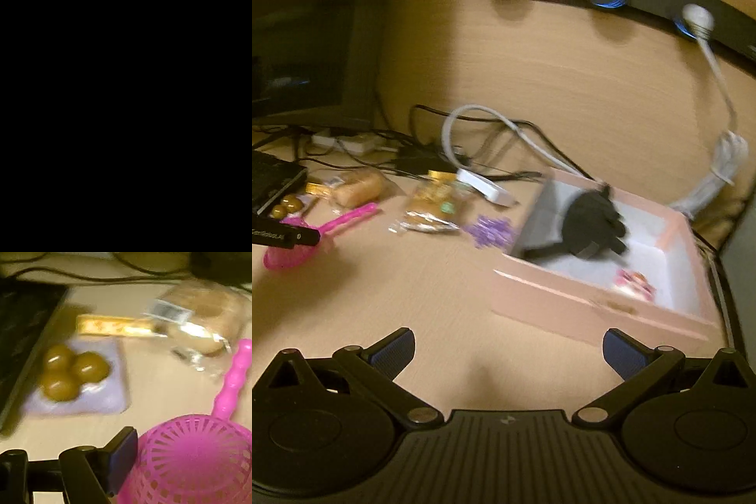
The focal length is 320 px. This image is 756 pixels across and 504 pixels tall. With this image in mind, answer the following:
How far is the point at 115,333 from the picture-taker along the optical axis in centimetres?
22.8

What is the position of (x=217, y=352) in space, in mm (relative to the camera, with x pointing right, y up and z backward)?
(63, 17, -216)

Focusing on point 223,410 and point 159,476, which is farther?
point 223,410

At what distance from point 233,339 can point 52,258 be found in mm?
203

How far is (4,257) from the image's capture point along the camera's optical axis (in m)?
0.322

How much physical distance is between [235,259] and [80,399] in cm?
22.0

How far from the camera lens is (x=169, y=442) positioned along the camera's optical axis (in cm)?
13.6

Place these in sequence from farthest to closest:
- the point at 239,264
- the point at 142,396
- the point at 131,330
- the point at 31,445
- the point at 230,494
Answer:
the point at 239,264 > the point at 131,330 > the point at 142,396 > the point at 31,445 > the point at 230,494

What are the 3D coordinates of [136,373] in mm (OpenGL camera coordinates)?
(7, 3, -203)

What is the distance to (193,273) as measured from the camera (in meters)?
0.292

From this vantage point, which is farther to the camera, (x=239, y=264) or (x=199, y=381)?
(x=239, y=264)

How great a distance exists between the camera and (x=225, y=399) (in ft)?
0.585

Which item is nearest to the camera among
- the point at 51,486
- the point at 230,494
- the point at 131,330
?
the point at 51,486

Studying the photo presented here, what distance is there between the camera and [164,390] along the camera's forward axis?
0.193 m

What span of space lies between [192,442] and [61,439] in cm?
7.3

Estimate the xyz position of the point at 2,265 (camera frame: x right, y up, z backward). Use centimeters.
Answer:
(-13.7, 11.4, -31.1)

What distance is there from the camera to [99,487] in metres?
0.081

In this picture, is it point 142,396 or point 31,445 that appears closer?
point 31,445

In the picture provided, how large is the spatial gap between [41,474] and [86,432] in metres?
0.079

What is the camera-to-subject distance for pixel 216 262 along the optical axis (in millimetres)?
295

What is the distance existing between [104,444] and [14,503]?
3.83 inches

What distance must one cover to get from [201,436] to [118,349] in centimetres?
10.1

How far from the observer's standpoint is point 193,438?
0.135 meters
